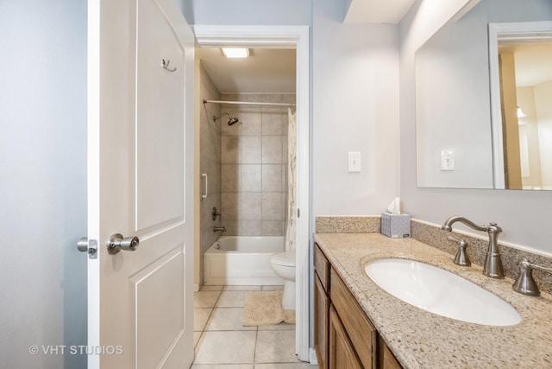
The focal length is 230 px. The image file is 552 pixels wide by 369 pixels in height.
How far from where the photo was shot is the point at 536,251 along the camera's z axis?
70 cm

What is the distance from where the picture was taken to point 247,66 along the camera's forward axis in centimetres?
255

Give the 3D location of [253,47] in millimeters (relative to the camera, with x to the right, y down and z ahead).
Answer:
(-150, -903, 1519)

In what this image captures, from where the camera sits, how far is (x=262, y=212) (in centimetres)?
338

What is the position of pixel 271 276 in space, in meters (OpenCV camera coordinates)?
(-0.05, 1.02, 2.56)

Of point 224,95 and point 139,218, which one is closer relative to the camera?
point 139,218

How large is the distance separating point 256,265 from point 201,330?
91 centimetres

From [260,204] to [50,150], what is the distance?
270 centimetres

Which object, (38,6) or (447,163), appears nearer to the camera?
(38,6)

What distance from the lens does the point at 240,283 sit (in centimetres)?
254

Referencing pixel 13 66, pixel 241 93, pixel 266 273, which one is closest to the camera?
pixel 13 66

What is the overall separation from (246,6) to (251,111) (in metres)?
1.92

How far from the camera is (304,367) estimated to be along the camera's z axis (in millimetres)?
1399

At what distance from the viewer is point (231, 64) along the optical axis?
2518 millimetres

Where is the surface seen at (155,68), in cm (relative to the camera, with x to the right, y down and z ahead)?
(-53, -51, 102)

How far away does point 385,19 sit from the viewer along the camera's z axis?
1406 mm

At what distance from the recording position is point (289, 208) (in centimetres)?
257

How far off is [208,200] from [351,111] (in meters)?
1.95

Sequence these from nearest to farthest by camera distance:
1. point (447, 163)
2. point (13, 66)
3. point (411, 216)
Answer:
point (13, 66) < point (447, 163) < point (411, 216)

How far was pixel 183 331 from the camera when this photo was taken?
129 centimetres

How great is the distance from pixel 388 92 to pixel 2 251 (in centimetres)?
183

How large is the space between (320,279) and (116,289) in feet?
3.00

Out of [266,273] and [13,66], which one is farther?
[266,273]
